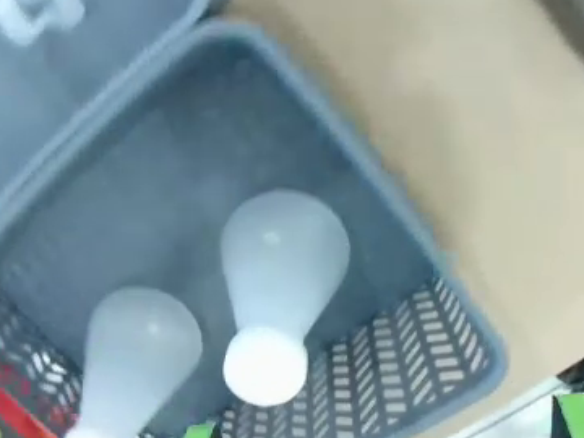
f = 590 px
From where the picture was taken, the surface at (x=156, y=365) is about 35.8 centimetres away.
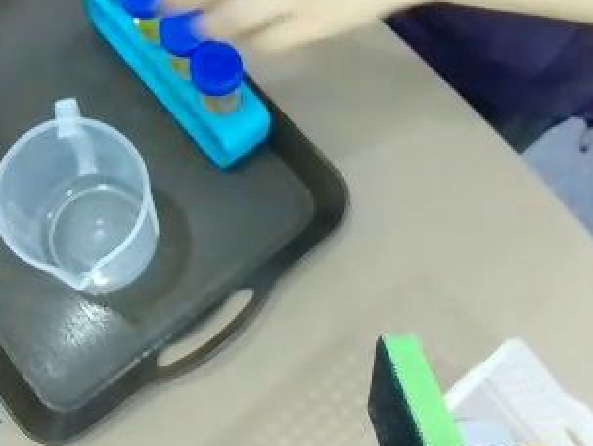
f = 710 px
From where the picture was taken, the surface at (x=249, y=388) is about 49.8 centimetres away.
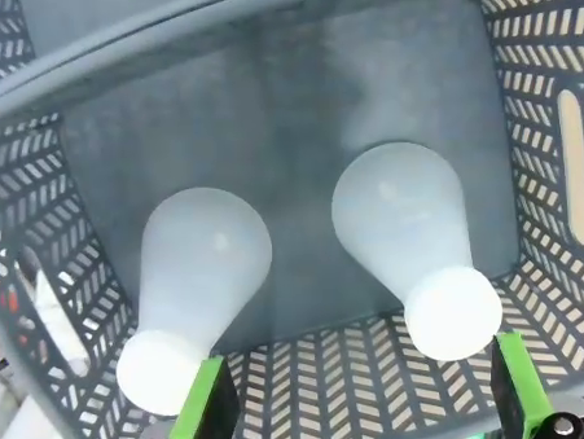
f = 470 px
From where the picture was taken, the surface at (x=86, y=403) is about 24.4 centimetres away.
